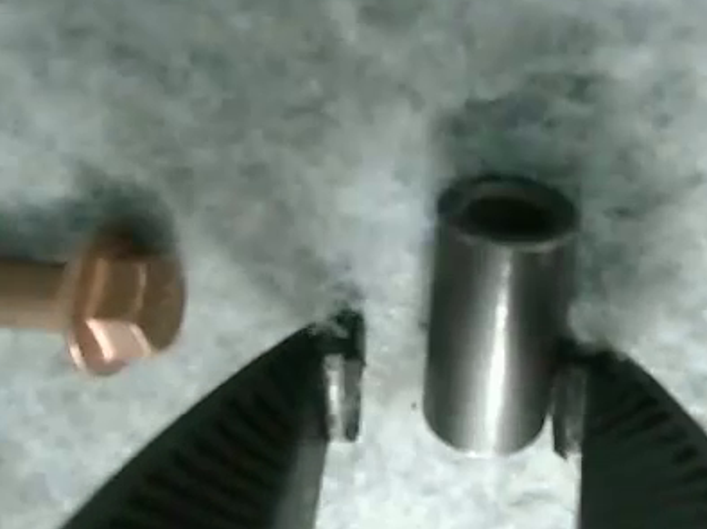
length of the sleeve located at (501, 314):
3.7cm
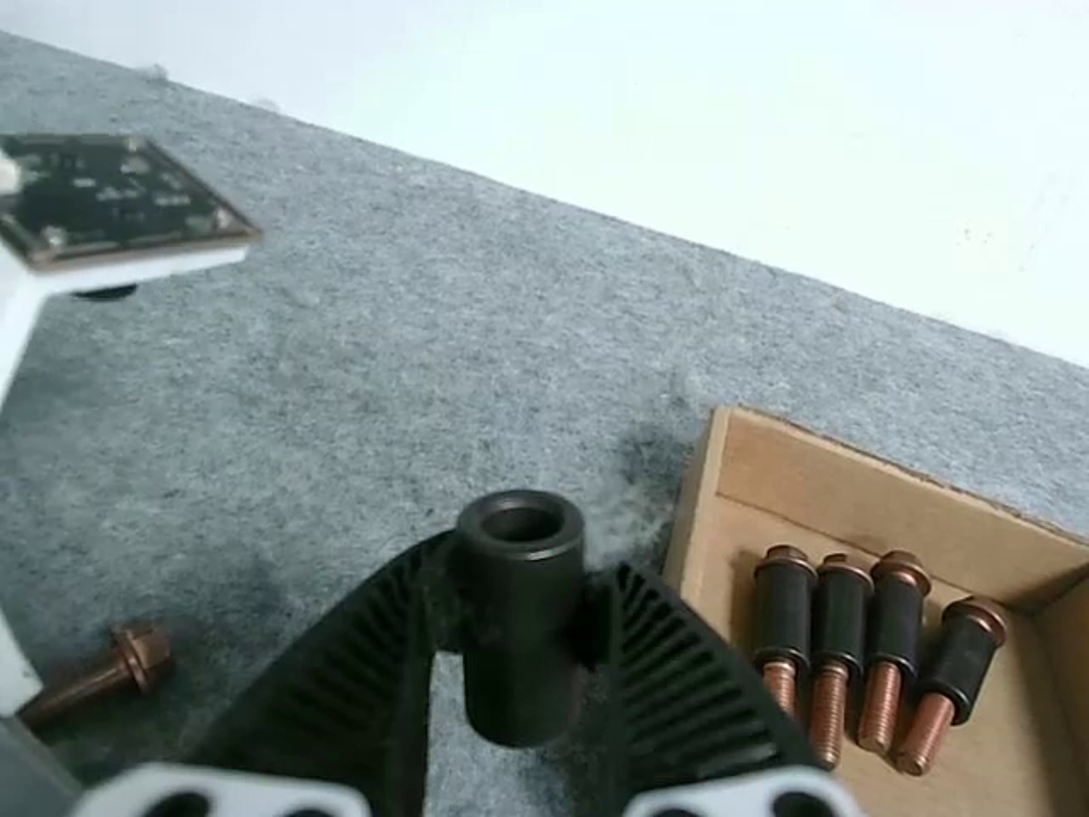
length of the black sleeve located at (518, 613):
4.1cm
